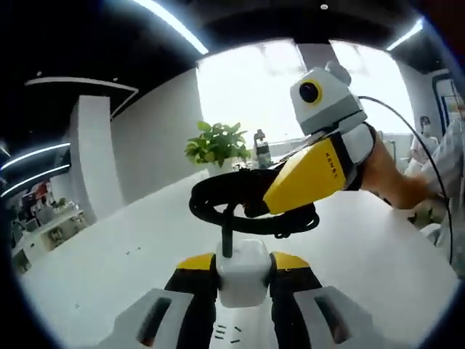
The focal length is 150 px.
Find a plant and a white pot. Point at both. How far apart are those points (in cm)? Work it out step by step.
Plant: pixel (221, 142), depth ≈ 77.7 cm
White pot: pixel (213, 169), depth ≈ 80.2 cm
Offset across the image ≈ 14.5 cm
Depth offset = 80.2 − 77.7 = 2.5 cm
Straight-line distance = √(offset across the image² + depth offset²) = √(14.5² + 2.5²) = 14.7 cm
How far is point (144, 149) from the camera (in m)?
2.47
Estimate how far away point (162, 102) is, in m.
2.19
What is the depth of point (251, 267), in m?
0.09
